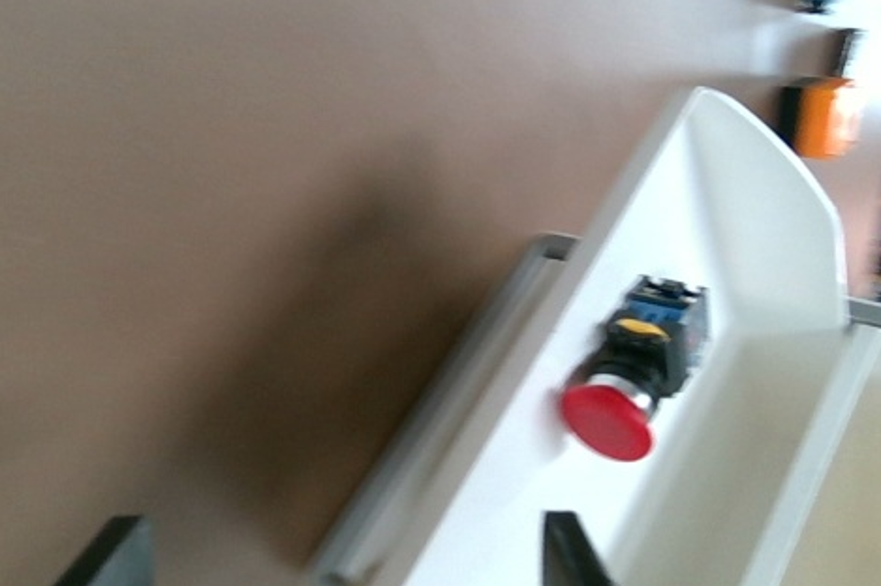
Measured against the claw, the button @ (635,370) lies right.
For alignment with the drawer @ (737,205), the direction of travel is right.
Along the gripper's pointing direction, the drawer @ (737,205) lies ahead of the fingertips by 23.5 cm.
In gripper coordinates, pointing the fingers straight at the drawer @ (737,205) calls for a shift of 19.5 cm right and 7.1 cm up.
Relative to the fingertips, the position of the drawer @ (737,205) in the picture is higher.
